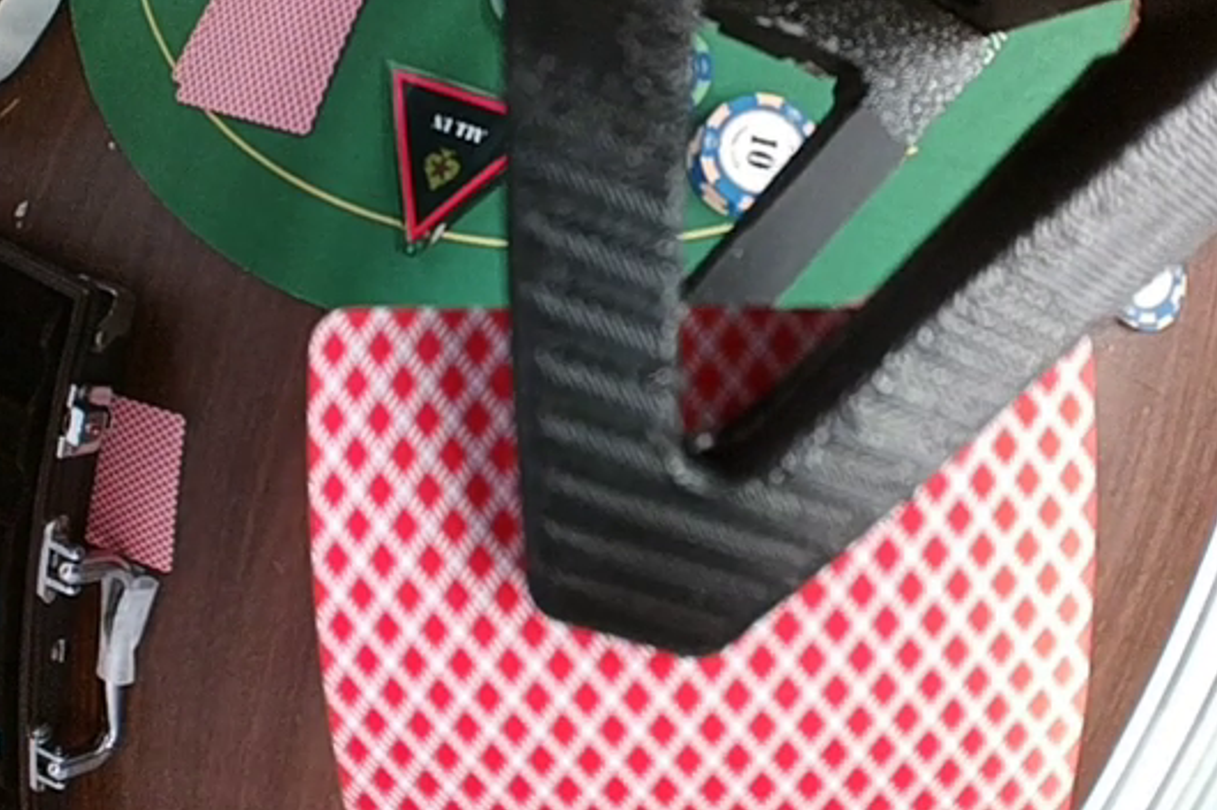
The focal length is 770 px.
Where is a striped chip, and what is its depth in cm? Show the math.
Location: (753, 150)
Endpoints: (697, 199), (783, 97)
Span in pixels = sqrt((783 - 697)^2 + (199 - 97)^2) = 133 px
Actual span ≈ 4.5 cm
Distance from the camera = focal length * actual span / span in pixels = 770 * 4.5 / 133 = 26.1 cm
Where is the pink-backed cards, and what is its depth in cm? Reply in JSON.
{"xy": [707, 755], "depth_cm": 5.4}
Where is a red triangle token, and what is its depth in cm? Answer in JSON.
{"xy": [447, 150], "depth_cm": 23.5}
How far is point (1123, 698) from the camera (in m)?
0.288
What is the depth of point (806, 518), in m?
0.050
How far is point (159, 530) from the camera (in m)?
0.244
